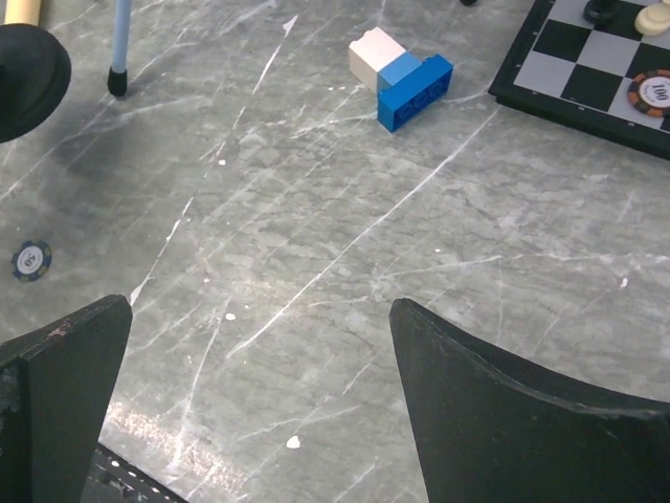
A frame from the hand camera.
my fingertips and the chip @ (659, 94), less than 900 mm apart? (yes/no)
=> yes
